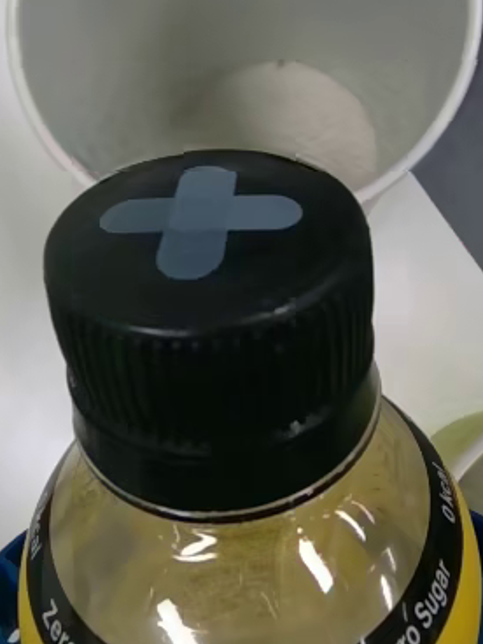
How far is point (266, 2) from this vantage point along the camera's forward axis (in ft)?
1.447

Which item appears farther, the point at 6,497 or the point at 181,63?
the point at 6,497

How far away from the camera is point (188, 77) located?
490 mm

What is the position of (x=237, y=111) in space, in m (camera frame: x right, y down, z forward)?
(-0.003, -0.161, 0.518)

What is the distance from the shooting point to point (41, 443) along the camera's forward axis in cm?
52.6

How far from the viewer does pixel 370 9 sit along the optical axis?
0.392 metres

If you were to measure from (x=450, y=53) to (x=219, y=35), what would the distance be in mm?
218

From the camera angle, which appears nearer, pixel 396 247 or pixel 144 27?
pixel 144 27

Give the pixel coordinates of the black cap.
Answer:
(210, 301)

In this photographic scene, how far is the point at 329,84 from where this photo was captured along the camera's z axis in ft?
1.668

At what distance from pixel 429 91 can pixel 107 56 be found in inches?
7.22

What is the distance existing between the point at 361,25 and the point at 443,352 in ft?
0.760

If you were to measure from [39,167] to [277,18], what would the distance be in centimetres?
22.0

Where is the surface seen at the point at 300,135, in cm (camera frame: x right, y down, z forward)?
(4.4, -14.1, 51.3)

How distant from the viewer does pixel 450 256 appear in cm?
49.9

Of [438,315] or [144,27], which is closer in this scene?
[144,27]

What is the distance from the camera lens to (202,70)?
19.53 inches

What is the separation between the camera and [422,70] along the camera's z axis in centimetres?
34.8
